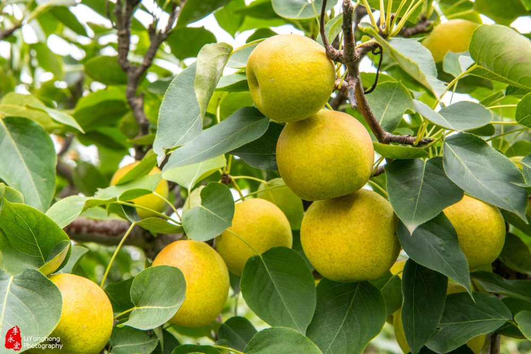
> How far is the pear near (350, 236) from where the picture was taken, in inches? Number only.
20.7
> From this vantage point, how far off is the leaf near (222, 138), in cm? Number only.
52.8
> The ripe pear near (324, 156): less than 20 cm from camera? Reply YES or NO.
NO.
